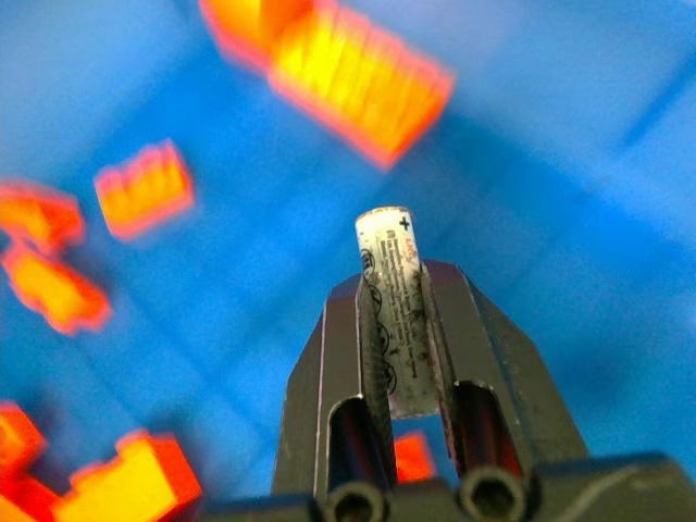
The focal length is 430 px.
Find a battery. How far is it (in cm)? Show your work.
Location: (389, 258)
Opposite edges: (381, 208), (416, 415)
Size in pixels = √((416 - 381)² + (415 - 208)²) = 210 px
Actual size ≈ 4.7 cm
Depth = focal length × actual size / size in pixels = 430 × 4.7 / 210 = 9.6 cm
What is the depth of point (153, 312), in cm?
15.7
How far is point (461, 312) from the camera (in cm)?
7.4
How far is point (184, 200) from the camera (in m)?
0.17
